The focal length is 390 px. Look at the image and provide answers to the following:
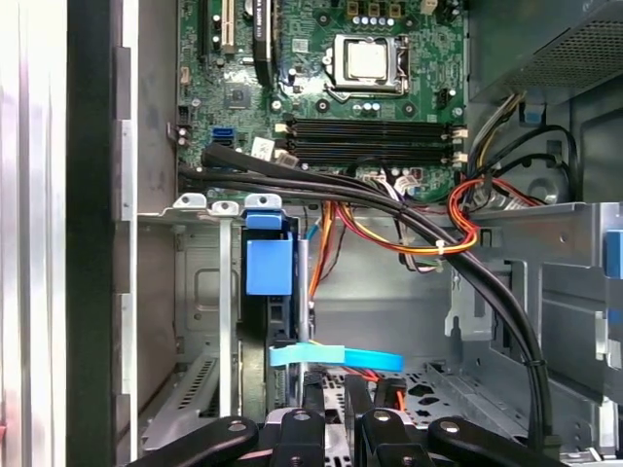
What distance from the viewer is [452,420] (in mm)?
108

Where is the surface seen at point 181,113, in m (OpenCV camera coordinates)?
(-0.106, -0.102, 0.313)

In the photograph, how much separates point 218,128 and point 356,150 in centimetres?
11.6

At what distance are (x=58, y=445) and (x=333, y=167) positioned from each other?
255 mm

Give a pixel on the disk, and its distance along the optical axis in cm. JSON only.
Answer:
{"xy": [261, 321], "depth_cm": 18.8}

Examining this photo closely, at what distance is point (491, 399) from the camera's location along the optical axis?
0.285 meters

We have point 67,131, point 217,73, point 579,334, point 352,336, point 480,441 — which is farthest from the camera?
point 352,336

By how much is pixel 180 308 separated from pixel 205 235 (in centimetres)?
6.7

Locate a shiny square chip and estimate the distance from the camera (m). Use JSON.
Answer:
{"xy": [365, 60], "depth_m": 0.327}

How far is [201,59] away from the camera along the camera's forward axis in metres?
0.319

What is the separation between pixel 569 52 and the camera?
0.839 ft

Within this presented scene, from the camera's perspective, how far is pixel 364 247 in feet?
1.149

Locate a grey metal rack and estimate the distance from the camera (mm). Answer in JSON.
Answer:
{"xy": [200, 292], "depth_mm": 334}

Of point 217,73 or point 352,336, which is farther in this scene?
point 352,336

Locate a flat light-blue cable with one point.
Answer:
[336,356]

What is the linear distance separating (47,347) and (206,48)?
28.8 centimetres

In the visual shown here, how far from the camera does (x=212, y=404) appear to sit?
0.779 feet

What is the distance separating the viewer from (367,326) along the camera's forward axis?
349 mm

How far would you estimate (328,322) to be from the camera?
34.6cm

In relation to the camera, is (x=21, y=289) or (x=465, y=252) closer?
(x=465, y=252)

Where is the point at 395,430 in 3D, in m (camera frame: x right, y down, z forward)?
(0.022, 0.051, 0.102)

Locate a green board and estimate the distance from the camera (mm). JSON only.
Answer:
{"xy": [244, 88], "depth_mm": 324}
